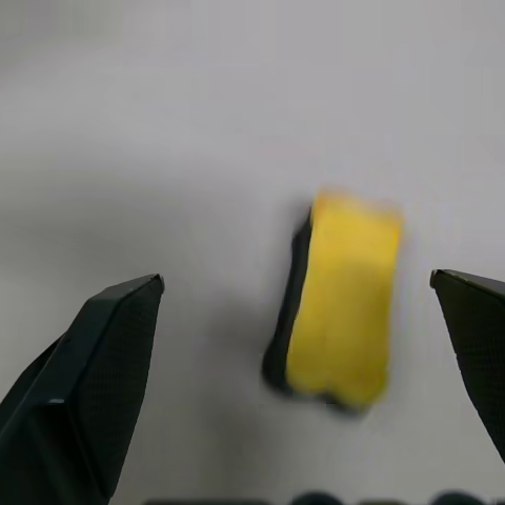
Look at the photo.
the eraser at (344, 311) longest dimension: 8 cm
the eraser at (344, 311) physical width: 4 cm
